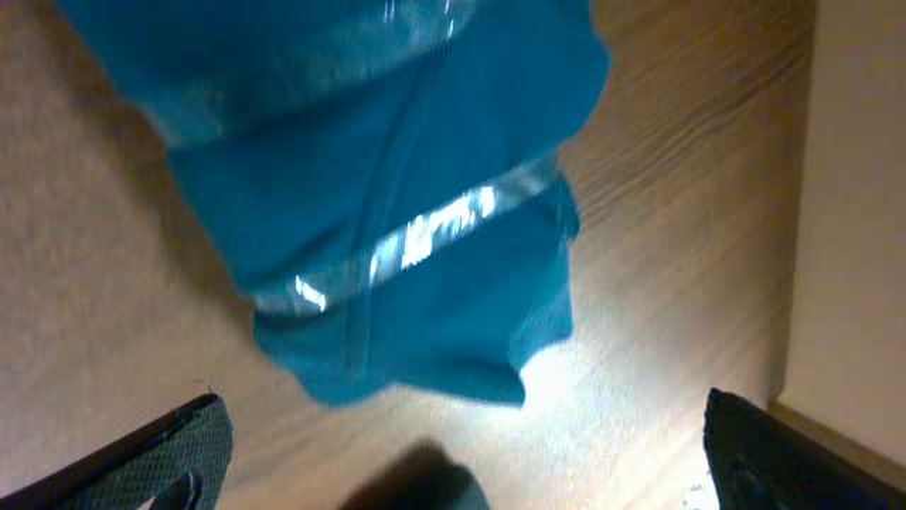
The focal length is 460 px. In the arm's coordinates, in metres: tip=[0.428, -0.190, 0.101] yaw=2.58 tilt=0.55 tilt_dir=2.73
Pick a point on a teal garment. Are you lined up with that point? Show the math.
Teal garment: at (313, 176)
Where the gripper would land: (349, 307)
Error right in the picture ~ -0.008 m
Error up in the picture ~ 0.043 m
Picture right, in the arm's axes = (cos(yaw), sin(yaw)) = (cos(2.58), sin(2.58)) = (-0.846, 0.533)
Picture up, in the arm's axes = (-sin(yaw), cos(yaw)) = (-0.533, -0.846)
Move = error right * picture right + error up * picture up = -0.008 * (-0.846, 0.533) + 0.043 * (-0.533, -0.846) = (-0.016, -0.041) m
Goal = tip + move = (0.428, -0.190) + (-0.016, -0.041) = (0.412, -0.231) m
Distance to move = sqrt((-0.016)**2 + (-0.041)**2) = 0.044 m
Lined up (within 0.02 m)? 0.044 >= 0.02, so no
